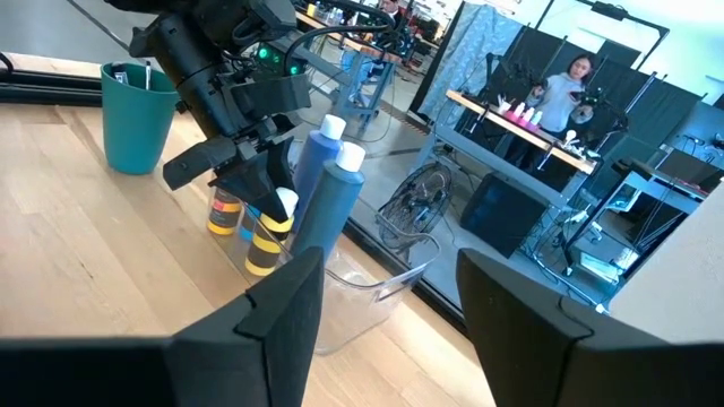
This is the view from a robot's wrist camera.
<question>Where should a robot be, right or left of the teal cup located at (139,109), to push it away from the side edge of the picture it's nearest?</question>
<answer>left</answer>
<question>If you were aiming the camera, would you swing it right or left to put the teal cup located at (139,109) dead centre?</question>
<answer>left</answer>
<question>If the robot must leave behind whichever item appears nearer the bottom of the photo, which of the blue bottle located at (337,188) or the teal cup located at (139,109) does it take?</question>
<answer>the teal cup</answer>
